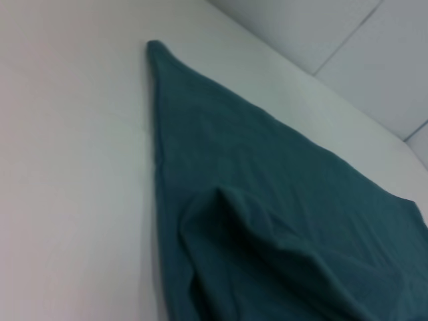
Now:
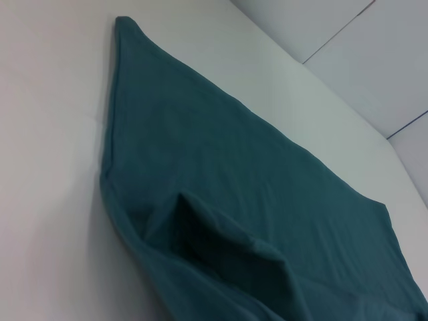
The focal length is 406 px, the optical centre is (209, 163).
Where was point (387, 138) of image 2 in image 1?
[404, 140]
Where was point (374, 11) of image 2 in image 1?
[377, 20]
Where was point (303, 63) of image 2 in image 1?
[313, 74]
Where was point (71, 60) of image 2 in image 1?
[117, 78]
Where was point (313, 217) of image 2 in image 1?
[347, 211]
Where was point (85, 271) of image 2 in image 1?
[159, 251]
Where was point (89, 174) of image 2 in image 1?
[148, 172]
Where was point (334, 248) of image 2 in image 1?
[371, 239]
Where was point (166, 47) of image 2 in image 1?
[192, 65]
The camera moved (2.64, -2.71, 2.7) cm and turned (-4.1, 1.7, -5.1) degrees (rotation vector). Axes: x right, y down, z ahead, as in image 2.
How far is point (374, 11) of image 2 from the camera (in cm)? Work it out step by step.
Same point in image 1: (377, 20)
Lens distortion: small
Without the rotation = (377, 20) rotated by (4.1, -1.7, 5.1) degrees = (381, 4)
Disparity in x = 381 - 374 = 7 px, too small to triangulate
Depth: about 83.7 cm
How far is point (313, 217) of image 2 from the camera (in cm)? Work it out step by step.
Same point in image 1: (347, 211)
Lens distortion: small
Without the rotation = (347, 211) rotated by (4.1, -1.7, 5.1) degrees = (329, 193)
Disparity in y = 193 - 217 = -24 px
Pixels from centre = 193 - 163 = 30 px
Depth = (focal length * move down - pixels from centre * move ahead) / disparity = (406 * (-2.71) - 30 * 2.7) / (-24) = (-1100.26 - 81) / (-24) = -1181.26 / (-24) = 49.2 cm
